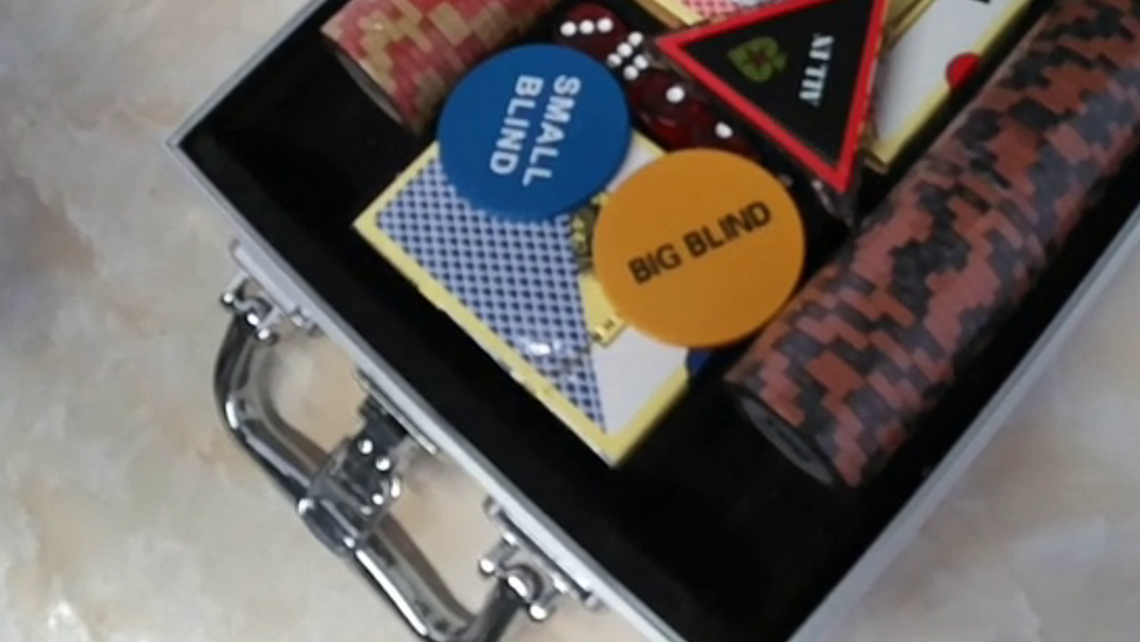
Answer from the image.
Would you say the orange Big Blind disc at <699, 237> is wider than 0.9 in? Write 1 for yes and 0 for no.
1
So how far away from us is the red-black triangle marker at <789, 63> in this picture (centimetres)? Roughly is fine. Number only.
25
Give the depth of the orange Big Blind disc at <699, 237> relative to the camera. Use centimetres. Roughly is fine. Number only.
24
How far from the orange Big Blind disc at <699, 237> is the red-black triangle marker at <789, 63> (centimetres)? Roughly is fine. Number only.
5
